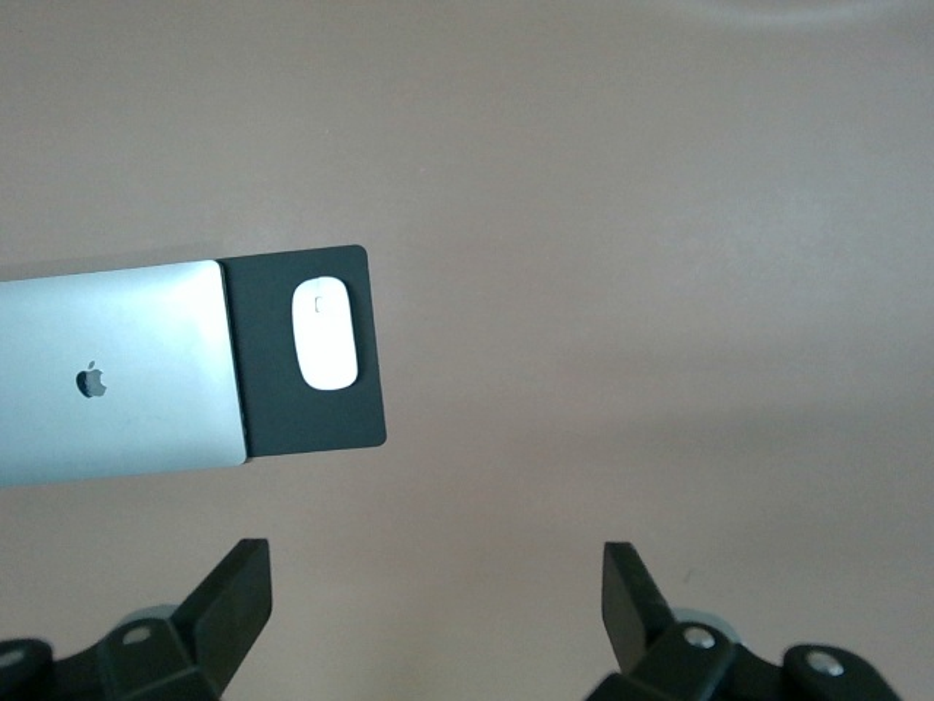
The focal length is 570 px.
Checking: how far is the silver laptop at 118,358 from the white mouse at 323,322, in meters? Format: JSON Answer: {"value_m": 0.22}
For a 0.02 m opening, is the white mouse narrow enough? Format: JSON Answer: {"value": false}
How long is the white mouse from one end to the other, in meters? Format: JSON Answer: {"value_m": 0.11}
